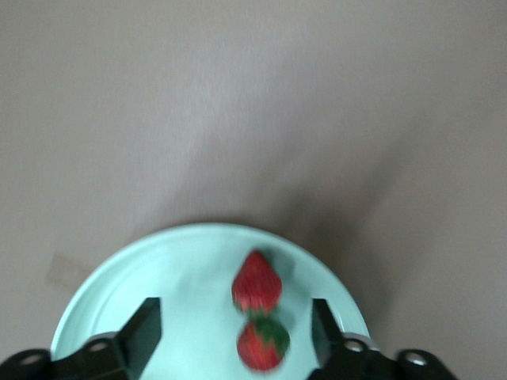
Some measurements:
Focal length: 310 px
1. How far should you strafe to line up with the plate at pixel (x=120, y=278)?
Left: 75 mm.
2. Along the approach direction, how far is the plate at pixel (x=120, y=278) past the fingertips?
27 mm.
